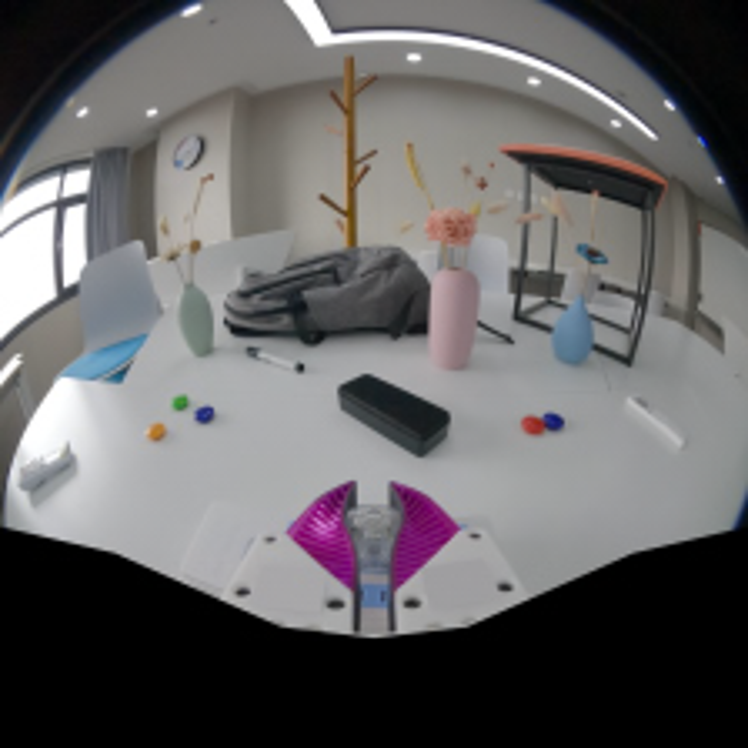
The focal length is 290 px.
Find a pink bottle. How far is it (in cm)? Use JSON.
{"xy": [455, 292], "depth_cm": 40.0}
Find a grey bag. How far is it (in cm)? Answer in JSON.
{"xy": [358, 285], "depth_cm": 54.2}
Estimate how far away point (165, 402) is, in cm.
37.2
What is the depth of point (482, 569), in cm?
7.3
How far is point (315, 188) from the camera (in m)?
2.207
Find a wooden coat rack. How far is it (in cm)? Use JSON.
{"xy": [355, 175], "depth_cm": 93.5}
